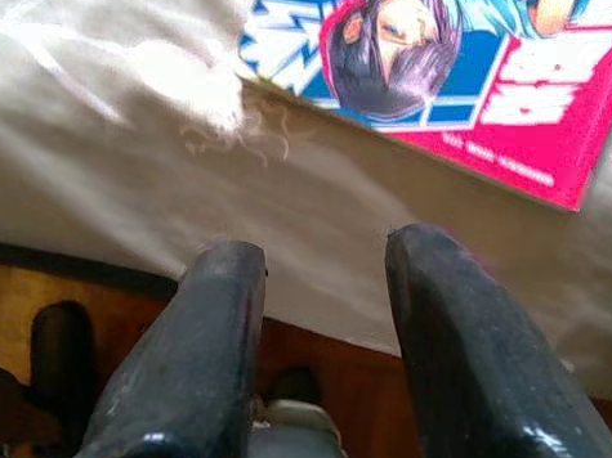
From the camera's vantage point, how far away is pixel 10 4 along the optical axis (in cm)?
19.9

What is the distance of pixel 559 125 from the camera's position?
195mm

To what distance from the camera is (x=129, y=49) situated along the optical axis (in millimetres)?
198

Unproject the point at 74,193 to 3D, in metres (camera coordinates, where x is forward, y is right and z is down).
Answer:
(0.226, -0.102, -0.016)

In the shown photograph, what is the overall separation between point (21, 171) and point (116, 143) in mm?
46

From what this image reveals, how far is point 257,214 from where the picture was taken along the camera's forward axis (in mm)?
226

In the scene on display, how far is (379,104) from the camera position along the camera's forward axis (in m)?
0.197

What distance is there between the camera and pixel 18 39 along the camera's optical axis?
19.9 centimetres

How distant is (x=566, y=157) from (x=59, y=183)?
208mm

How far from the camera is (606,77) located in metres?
0.194

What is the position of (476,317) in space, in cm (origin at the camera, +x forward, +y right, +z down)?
(6.6, 2.2, 1.1)

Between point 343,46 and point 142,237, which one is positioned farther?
point 142,237

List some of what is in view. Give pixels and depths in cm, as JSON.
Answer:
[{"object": "comic book", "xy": [478, 23], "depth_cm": 19.5}]

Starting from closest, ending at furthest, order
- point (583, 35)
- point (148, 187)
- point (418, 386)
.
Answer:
point (418, 386) → point (583, 35) → point (148, 187)

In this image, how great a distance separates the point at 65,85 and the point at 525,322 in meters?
0.195

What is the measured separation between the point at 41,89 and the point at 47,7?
0.032m

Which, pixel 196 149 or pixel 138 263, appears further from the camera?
pixel 138 263

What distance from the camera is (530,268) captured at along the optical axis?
0.222 metres
